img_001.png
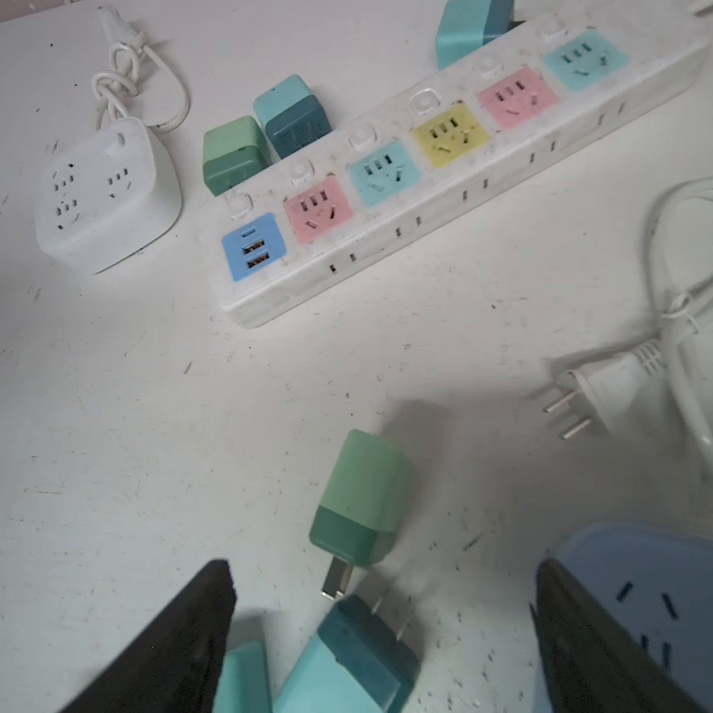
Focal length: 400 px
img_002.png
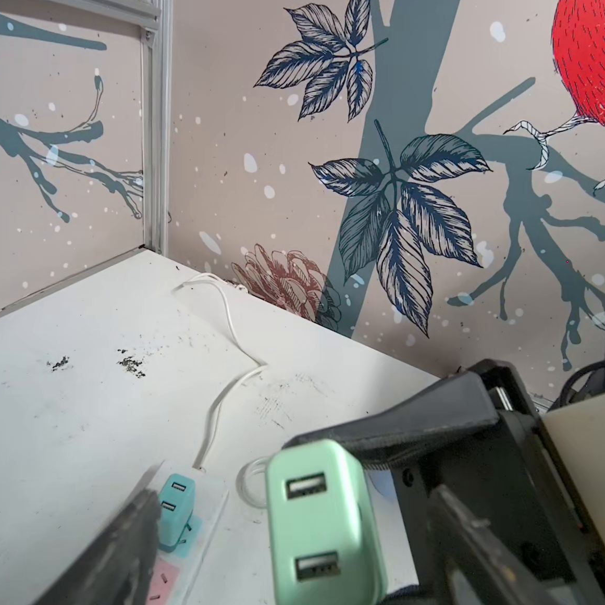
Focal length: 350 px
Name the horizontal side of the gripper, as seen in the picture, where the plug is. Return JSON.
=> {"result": "left"}
